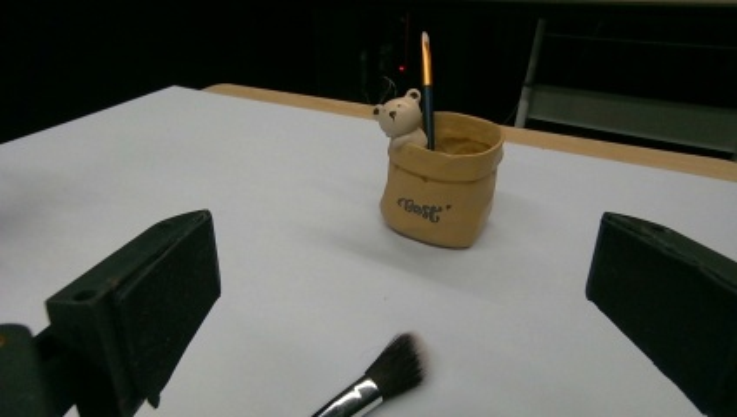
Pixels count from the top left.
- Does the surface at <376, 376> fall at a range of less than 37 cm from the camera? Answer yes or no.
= yes
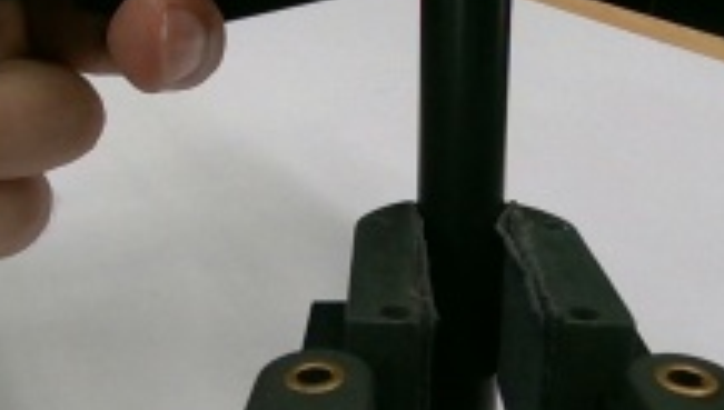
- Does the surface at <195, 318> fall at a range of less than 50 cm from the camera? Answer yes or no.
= yes
